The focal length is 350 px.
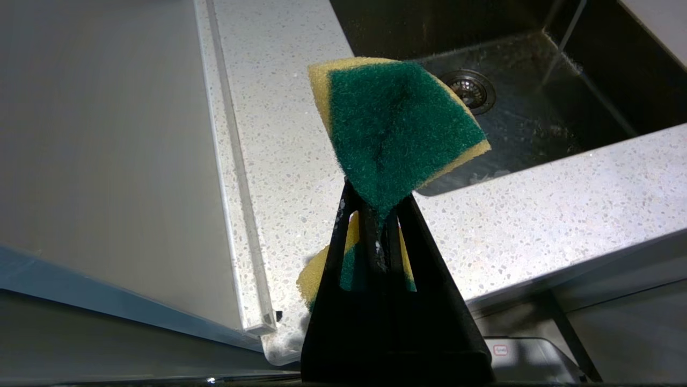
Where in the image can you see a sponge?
(397, 124)

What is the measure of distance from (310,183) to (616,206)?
0.940ft

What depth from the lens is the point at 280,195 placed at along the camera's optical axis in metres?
0.34

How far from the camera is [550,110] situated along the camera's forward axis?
1.797ft

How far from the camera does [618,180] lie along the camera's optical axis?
1.082 feet

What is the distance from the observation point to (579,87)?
0.57 metres

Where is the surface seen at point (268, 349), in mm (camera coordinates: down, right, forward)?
(119, -60, 276)

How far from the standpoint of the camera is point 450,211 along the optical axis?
31.9 centimetres

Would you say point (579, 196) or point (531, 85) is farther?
point (531, 85)

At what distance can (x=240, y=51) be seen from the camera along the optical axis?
0.44 metres

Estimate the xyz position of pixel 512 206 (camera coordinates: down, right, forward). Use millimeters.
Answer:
(7, 156, 320)

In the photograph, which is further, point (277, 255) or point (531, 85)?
point (531, 85)

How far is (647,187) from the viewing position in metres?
0.33

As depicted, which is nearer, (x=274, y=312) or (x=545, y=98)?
(x=274, y=312)

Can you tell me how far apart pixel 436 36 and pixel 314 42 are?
0.26 meters

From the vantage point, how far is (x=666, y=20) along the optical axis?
17.90 inches

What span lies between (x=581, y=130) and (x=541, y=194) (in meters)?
0.29

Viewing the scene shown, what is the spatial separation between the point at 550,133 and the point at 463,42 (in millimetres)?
223
